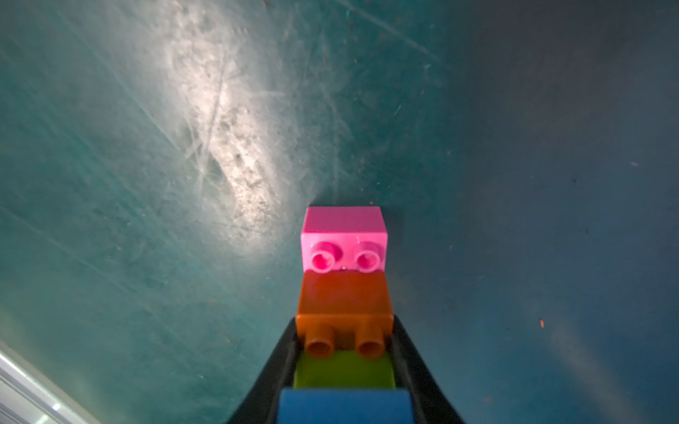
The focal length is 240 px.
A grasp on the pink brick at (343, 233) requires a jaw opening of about 1.2 inches.
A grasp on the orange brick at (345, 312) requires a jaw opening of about 1.2 inches.
